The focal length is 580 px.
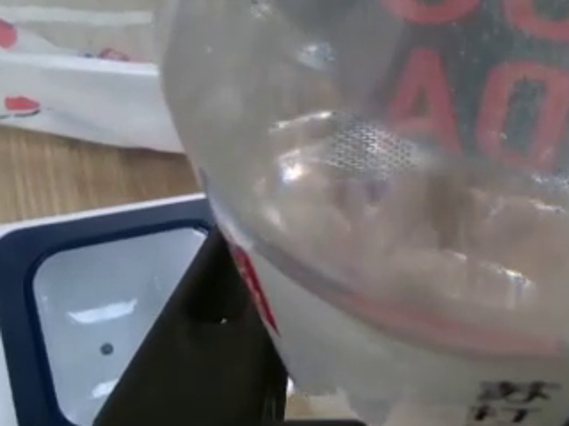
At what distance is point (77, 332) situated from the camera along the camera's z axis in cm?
22.0

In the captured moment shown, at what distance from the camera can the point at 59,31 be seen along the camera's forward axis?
336 millimetres

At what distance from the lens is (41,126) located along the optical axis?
0.29 m

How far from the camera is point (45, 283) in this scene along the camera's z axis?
22.2 centimetres

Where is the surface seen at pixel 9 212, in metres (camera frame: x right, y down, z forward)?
(-0.120, -0.001, 0.285)

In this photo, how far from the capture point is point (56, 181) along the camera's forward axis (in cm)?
29.9

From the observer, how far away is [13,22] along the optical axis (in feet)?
1.07

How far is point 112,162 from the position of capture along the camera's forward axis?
314mm

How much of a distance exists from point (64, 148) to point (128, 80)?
3.78 inches

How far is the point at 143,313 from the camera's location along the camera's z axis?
231 mm

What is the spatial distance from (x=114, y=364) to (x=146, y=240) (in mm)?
48

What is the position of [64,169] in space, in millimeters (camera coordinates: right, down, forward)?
(-104, -22, 303)

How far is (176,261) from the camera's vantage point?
9.58 inches

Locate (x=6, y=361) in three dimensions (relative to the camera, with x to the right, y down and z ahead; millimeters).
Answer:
(-87, 47, 209)
